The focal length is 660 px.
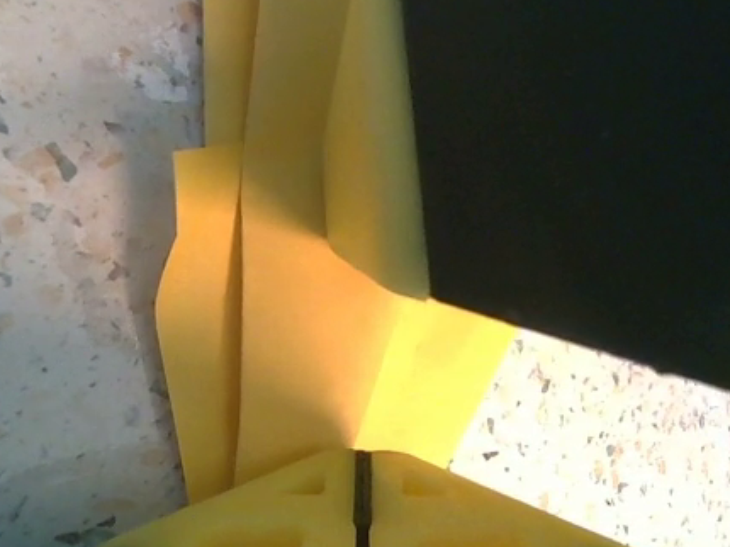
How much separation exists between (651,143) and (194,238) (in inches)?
2.30

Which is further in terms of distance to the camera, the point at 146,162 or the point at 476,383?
the point at 476,383

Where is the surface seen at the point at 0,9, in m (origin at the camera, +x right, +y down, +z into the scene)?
(-0.042, -0.030, 0.074)

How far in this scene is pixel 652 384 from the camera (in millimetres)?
163

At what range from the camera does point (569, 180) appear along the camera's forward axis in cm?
5.3

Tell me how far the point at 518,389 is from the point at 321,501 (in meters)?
0.065

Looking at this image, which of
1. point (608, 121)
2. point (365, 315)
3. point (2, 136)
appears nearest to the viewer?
point (608, 121)

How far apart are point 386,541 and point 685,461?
133mm

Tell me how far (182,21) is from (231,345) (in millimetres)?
45

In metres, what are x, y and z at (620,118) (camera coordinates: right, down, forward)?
(0.019, -0.012, 0.049)

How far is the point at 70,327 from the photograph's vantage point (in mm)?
78

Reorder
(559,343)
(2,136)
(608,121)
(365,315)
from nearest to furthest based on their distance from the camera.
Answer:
(608,121) → (2,136) → (365,315) → (559,343)

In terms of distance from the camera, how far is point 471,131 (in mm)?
59

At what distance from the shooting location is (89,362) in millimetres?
79

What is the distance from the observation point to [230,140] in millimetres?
91

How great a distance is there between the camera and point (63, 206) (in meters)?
0.077

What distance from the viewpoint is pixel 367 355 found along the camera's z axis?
100 millimetres

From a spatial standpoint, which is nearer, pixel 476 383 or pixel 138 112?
pixel 138 112

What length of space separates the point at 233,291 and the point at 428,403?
0.134 ft

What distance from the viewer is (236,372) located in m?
0.090

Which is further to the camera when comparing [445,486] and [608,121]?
[445,486]

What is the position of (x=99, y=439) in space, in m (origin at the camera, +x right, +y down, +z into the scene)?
(-0.032, 0.020, 0.079)
